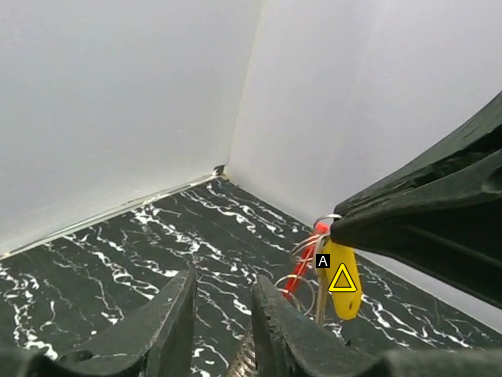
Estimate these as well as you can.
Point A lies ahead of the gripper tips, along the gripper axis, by 3.0 centimeters.
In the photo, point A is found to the right of the gripper.
